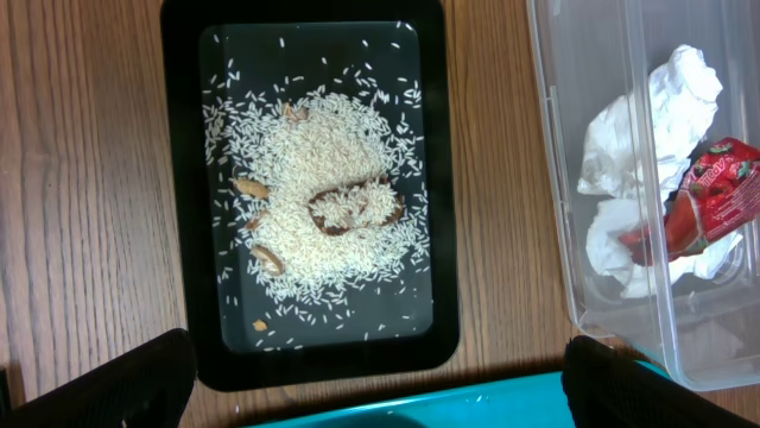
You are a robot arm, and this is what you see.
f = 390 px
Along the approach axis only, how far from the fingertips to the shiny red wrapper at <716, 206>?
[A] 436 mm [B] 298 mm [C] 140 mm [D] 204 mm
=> D
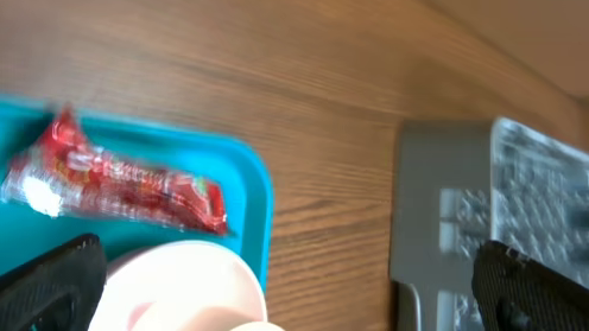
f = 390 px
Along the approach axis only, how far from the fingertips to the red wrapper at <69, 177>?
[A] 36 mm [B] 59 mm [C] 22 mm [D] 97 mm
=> D
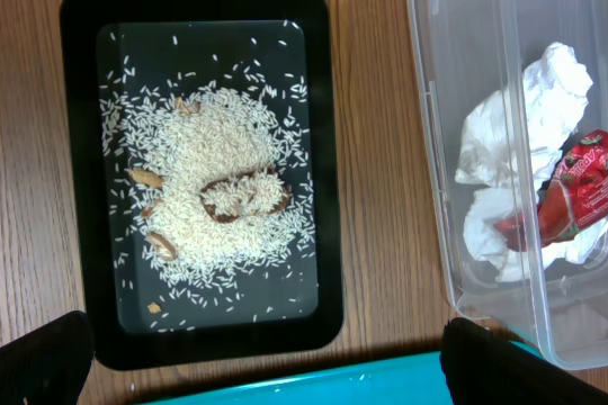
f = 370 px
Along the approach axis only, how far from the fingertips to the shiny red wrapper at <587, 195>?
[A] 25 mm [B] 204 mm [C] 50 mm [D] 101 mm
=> B
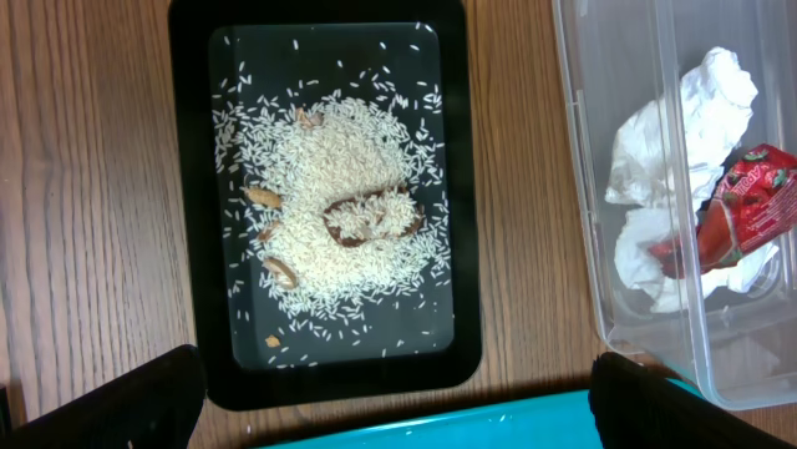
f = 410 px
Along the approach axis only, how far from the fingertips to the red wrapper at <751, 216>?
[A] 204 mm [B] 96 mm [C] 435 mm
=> A
